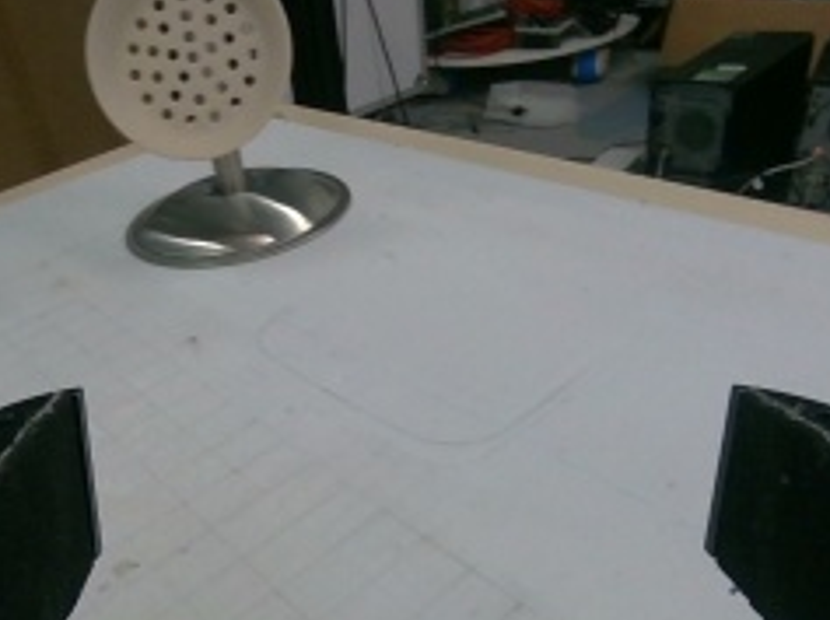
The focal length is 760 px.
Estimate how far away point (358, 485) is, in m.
0.28
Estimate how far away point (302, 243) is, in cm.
44.8
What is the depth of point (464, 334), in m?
0.34
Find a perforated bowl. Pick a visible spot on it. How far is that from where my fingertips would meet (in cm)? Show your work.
Where the fingertips would meet: at (381, 442), depth ~ 11.2 cm
Perforated bowl: at (190, 36), depth ~ 42.6 cm
Forward = object depth - fingertip depth = 42.6 - 11.2 = 31.4 cm
Right of the fingertips ~ -8.2 cm
Down from the fingertips ~ -20.9 cm
Distance = sqrt(forward**2 + right**2 + down**2) = sqrt(31.4**2 + (-8.2)**2 + (-20.9)**2) = 38.6 cm
